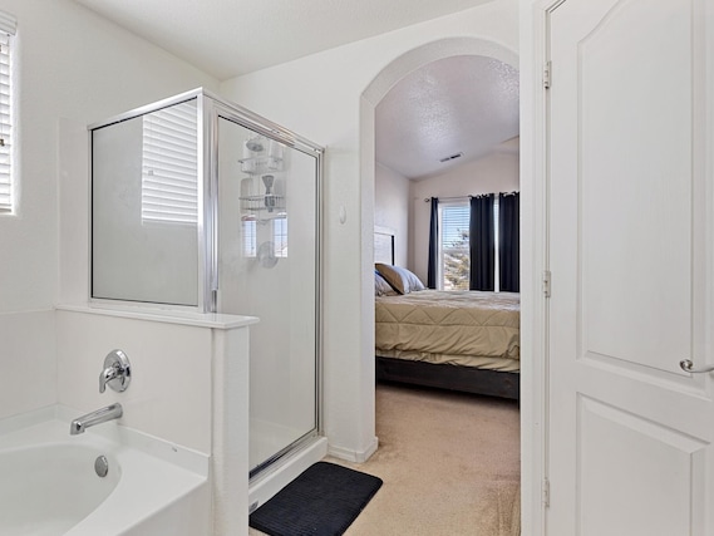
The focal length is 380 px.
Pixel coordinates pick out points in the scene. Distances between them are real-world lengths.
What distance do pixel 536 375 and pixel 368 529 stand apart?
99 centimetres

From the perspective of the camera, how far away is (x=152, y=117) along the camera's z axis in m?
1.82

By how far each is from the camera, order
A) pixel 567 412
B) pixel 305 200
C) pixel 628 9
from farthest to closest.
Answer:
1. pixel 305 200
2. pixel 567 412
3. pixel 628 9

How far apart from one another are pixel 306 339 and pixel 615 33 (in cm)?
193

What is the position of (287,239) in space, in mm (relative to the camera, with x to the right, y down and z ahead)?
(-392, -164, 2170)

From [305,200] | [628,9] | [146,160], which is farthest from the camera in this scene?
[305,200]

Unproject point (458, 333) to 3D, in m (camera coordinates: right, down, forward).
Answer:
(0.85, 0.54, 3.18)

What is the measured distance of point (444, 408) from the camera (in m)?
3.09

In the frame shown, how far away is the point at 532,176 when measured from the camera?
1.40 m

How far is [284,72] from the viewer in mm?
2492

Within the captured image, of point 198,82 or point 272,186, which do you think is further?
point 198,82

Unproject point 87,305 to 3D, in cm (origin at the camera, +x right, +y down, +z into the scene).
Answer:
(-131, 18, 186)

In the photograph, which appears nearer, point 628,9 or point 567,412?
point 628,9

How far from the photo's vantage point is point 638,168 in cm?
108

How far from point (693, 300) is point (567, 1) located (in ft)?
3.43

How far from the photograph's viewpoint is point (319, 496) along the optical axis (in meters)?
1.88

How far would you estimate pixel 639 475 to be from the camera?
3.54 feet

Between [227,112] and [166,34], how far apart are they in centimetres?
87

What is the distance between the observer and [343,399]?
2.29 m

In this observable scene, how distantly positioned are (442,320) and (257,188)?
6.43ft

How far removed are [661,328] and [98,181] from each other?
2.42 metres

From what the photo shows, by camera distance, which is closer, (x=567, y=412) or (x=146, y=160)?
(x=567, y=412)

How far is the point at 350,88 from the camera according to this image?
2265mm
